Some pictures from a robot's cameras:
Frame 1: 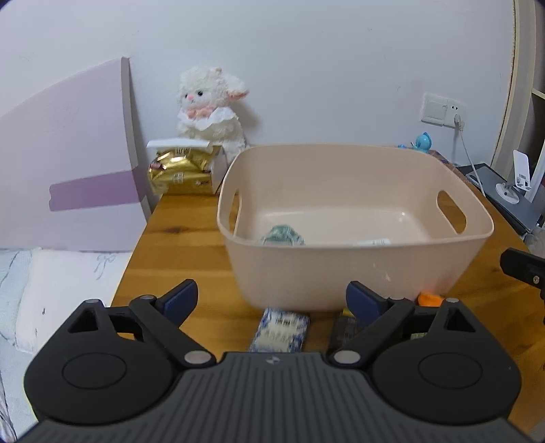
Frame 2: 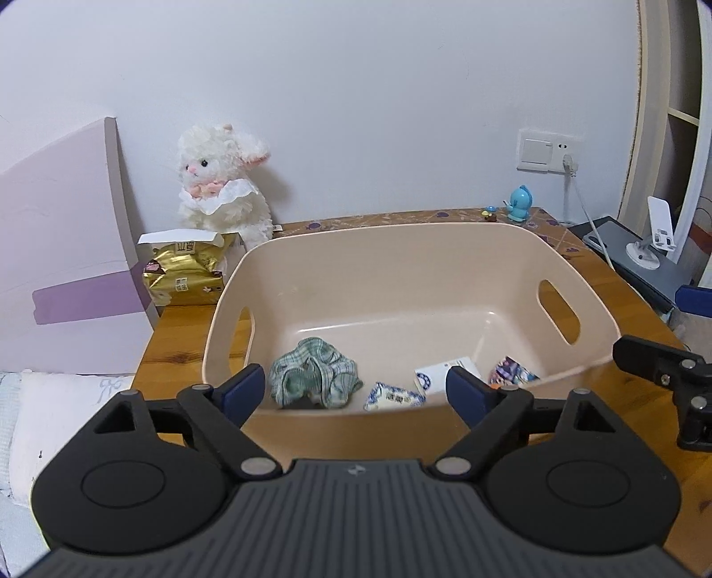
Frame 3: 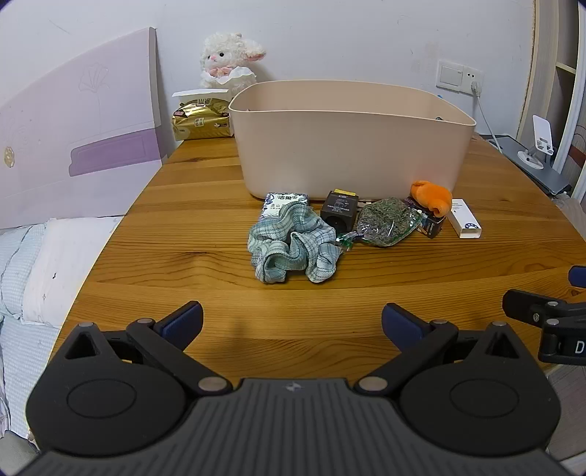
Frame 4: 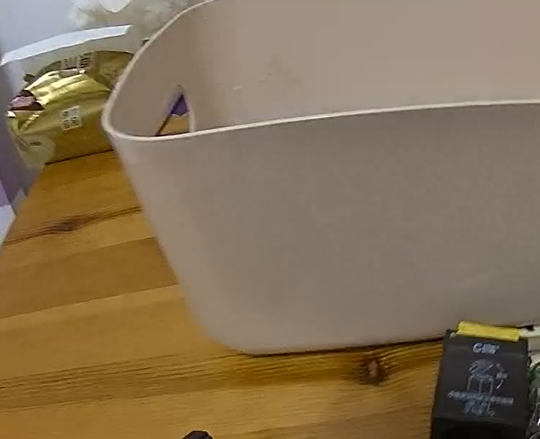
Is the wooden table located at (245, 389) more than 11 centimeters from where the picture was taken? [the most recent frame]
yes
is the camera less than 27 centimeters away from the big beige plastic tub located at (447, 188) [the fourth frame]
yes
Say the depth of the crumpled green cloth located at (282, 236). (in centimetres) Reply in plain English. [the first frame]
The crumpled green cloth located at (282, 236) is at a depth of 32.5 centimeters.
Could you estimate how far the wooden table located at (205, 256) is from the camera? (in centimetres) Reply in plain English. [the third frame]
Seen from the camera, the wooden table located at (205, 256) lies at a depth of 27.6 centimeters.
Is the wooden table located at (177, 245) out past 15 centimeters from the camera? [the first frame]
yes
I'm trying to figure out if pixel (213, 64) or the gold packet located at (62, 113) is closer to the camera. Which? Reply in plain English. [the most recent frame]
Measured from the camera, the closer of pixel (213, 64) and the gold packet located at (62, 113) is pixel (213, 64).
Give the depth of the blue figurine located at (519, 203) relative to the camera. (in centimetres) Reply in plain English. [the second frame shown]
Measured from the camera, the blue figurine located at (519, 203) is 58.8 centimeters away.
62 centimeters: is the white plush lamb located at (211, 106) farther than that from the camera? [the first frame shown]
no
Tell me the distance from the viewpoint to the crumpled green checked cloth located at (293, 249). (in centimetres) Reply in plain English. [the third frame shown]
The crumpled green checked cloth located at (293, 249) appears at a camera distance of 22.7 centimeters.
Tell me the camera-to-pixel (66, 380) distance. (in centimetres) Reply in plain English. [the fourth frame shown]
The estimated depth of pixel (66, 380) from the camera is 25.5 centimeters.
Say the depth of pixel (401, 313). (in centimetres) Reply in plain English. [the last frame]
In camera coordinates, pixel (401, 313) has a depth of 20.5 centimeters.
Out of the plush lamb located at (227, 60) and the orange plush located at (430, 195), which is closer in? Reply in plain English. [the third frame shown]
Depth-wise, of the plush lamb located at (227, 60) and the orange plush located at (430, 195), the nearer is the orange plush.
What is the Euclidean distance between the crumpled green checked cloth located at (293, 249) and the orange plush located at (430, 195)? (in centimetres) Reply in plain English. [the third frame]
The crumpled green checked cloth located at (293, 249) and the orange plush located at (430, 195) sit about 16.2 centimeters from each other.
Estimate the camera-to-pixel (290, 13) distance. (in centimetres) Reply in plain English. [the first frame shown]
Looking through the camera, pixel (290, 13) is about 44.6 centimeters away.
